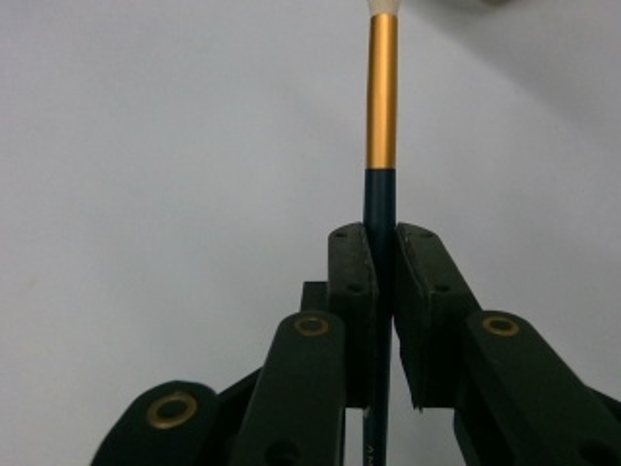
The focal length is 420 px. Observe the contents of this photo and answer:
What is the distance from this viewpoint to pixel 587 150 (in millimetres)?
157

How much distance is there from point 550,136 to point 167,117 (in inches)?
6.63

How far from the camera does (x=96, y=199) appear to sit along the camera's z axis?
0.200m

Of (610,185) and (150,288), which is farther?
(150,288)

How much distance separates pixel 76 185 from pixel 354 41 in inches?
5.69

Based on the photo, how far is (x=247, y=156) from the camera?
0.619 feet

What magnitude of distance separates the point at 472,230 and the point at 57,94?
0.690ft

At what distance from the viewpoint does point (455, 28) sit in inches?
7.18

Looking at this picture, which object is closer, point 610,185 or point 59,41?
point 610,185

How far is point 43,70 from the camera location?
0.226 metres

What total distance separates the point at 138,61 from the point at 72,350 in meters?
0.139

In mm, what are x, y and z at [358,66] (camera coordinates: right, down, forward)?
(22, -75, 188)

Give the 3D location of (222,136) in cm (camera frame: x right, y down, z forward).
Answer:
(-3.9, -4.3, 19.4)

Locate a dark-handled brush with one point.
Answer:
(379, 117)

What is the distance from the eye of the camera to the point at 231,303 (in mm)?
174

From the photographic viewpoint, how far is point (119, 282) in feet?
0.612

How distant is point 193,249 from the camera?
0.183 meters

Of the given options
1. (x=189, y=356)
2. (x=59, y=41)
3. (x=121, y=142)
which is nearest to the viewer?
(x=189, y=356)
